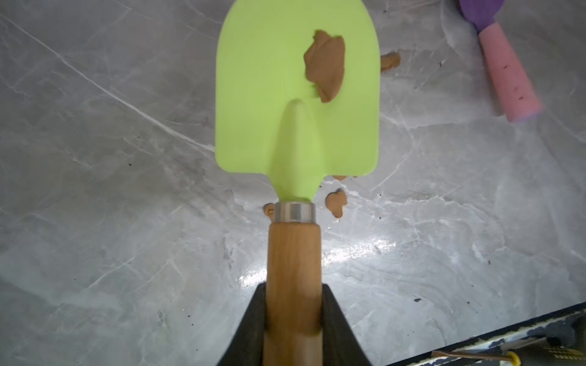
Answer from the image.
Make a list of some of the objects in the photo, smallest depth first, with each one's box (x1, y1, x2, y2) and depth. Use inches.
1. brown clay piece: [304, 30, 345, 103], 3.7 in
2. purple and pink shovel: [459, 0, 543, 122], 8.2 in
3. brown clay piece: [263, 203, 275, 223], 8.4 in
4. brown clay piece: [381, 52, 401, 72], 8.7 in
5. brown clay piece: [325, 189, 348, 218], 8.7 in

